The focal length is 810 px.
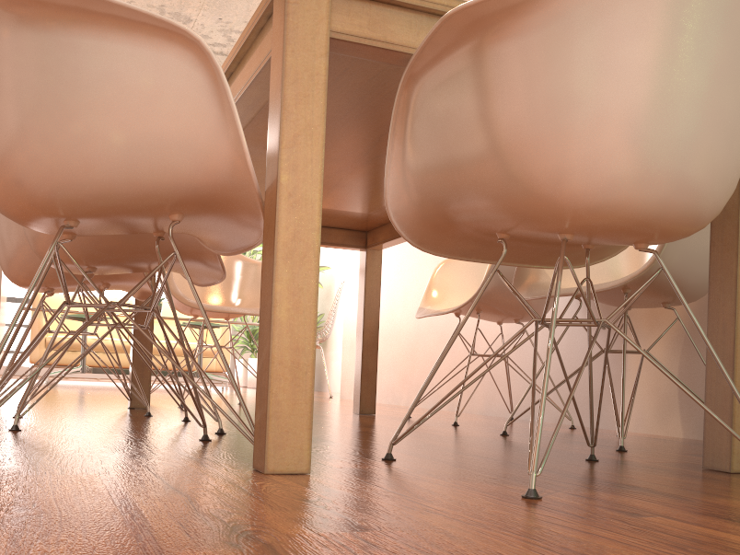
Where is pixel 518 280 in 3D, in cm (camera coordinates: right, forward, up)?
(47, 258, -1)

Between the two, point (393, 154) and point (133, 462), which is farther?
point (393, 154)

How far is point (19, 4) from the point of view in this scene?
1271mm

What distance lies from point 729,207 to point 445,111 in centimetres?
67

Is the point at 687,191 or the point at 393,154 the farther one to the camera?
the point at 393,154

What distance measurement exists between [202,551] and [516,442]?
162cm

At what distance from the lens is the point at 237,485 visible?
110cm

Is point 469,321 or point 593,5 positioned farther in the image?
point 469,321

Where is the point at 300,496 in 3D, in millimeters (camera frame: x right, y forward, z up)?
(-90, 1026, -283)

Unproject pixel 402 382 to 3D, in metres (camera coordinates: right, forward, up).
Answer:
(0.20, 4.88, -0.64)

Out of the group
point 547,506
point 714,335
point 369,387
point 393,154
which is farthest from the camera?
point 369,387

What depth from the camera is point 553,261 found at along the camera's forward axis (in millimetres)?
1738

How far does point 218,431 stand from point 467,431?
909mm

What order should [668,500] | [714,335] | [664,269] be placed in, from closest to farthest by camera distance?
1. [668,500]
2. [664,269]
3. [714,335]

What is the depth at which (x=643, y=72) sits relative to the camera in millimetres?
1223

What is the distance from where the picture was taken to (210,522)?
820 mm

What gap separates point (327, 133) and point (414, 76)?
72 centimetres

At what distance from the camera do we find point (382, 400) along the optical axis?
16.9ft

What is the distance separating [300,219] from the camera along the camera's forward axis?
4.27 ft

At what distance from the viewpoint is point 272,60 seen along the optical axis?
4.51 ft

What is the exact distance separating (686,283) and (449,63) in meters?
1.21

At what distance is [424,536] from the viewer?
799mm

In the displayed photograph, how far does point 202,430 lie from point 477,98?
3.96 feet
